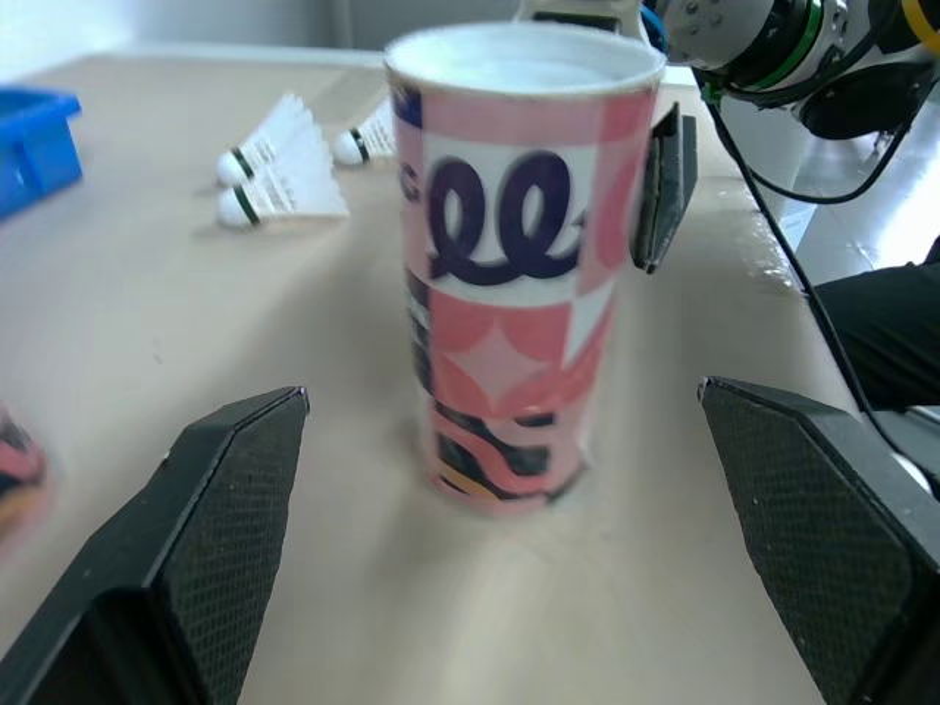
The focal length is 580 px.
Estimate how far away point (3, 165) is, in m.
0.371
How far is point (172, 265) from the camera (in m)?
0.342
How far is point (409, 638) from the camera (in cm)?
16.9
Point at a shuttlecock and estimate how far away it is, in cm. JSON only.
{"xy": [288, 116], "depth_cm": 42.6}
